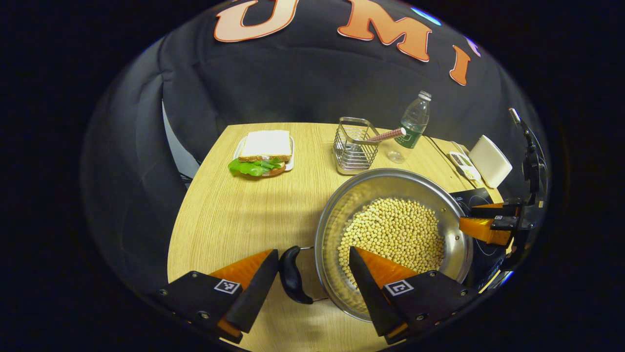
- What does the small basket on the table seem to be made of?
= Metal wire
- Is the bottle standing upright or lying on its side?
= Standing upright
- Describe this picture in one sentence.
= A wide-angle view shows black and orange grippers over a wooden table with a metal pot of round, pale beans, a sandwich, a small wire basket and a plastic bottle, with a dark cloth and large orange letters behind.
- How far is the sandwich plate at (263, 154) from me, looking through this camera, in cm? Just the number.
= 26
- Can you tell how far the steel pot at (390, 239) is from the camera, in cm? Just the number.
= 20
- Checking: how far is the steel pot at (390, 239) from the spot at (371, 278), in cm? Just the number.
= 14
